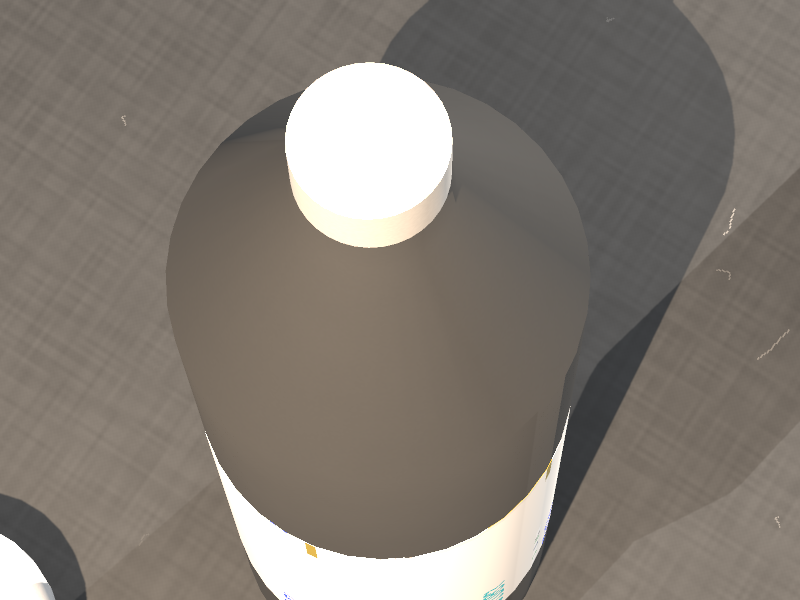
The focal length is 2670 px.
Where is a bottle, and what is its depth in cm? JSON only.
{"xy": [382, 338], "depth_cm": 51.1}
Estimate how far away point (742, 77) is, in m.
0.814
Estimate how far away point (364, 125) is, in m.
0.479
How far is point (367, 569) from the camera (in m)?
0.627
